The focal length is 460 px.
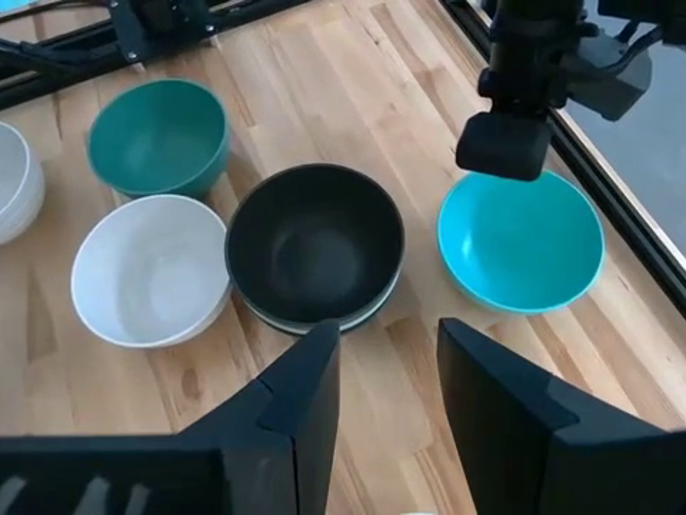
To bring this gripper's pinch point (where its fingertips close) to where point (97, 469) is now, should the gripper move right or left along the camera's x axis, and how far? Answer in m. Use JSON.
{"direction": "left", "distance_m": 0.031}

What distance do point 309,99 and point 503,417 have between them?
58.0 centimetres

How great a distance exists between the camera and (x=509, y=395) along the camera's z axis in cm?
6.9

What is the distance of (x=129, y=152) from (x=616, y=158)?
60.84 inches

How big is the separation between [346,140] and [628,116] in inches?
58.26

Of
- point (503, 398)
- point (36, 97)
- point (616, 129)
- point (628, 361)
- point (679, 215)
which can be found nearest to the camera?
point (503, 398)

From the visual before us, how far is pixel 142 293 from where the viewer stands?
484 millimetres

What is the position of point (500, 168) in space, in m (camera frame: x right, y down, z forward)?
(0.116, -0.065, 0.340)

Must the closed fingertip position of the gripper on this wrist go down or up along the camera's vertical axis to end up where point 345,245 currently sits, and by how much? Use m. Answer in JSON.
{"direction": "up", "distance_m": 0.031}

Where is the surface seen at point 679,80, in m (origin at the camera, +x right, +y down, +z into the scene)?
(1.225, -0.643, 1.668)

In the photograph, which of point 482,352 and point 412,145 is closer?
point 482,352

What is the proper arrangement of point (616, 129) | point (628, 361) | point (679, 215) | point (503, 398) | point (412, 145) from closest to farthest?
point (503, 398) → point (628, 361) → point (412, 145) → point (679, 215) → point (616, 129)

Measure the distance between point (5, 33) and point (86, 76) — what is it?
17.0 cm

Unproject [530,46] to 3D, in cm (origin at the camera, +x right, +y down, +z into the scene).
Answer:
(13.1, -14.7, 32.3)

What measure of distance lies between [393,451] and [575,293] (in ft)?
0.710

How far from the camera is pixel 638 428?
0.195ft

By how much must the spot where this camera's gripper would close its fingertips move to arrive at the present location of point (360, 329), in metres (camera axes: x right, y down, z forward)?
(0.006, 0.055, 0.369)

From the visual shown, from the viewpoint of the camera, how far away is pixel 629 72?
326 millimetres

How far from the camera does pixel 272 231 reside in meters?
0.456

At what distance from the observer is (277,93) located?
1.988 ft

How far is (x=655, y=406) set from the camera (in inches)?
16.98

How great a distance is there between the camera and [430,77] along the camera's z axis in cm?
60.3

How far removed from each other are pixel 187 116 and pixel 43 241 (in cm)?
21.9

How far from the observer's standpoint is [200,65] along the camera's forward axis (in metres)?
0.634

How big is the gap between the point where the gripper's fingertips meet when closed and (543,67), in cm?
30.3

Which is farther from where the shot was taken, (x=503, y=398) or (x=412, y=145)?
(x=412, y=145)

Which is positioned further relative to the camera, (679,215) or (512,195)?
(679,215)
